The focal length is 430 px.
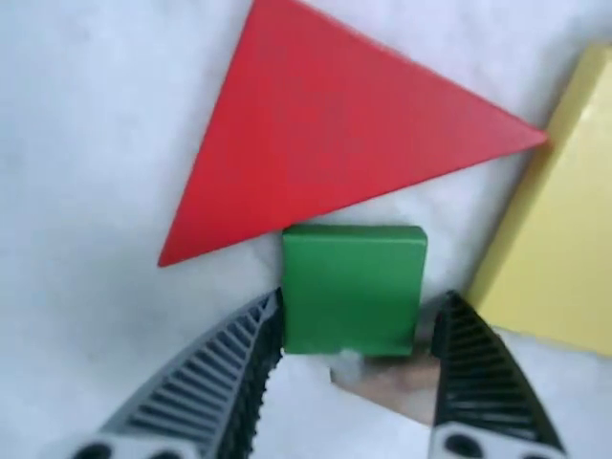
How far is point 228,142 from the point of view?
0.10 metres

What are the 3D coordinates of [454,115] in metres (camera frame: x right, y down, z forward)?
(0.031, -0.024, 0.090)

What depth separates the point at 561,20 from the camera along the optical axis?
0.299 ft

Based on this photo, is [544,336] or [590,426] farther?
[590,426]

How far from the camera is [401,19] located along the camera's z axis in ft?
0.30

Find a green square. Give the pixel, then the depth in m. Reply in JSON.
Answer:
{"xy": [352, 286], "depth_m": 0.107}

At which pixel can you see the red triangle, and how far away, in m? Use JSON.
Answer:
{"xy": [325, 134], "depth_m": 0.093}

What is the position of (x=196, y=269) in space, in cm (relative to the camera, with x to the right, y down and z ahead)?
(-2.9, 1.0, 11.4)

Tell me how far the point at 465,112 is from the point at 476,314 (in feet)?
0.16

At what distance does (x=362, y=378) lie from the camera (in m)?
0.12

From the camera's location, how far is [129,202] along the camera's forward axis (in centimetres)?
10.7

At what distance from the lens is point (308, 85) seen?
0.293 feet

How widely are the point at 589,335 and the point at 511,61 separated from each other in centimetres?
7.1

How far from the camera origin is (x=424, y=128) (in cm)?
9.1

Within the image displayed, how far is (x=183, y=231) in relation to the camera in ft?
0.34

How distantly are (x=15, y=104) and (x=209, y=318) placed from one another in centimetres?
7.0

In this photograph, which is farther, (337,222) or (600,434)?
(600,434)
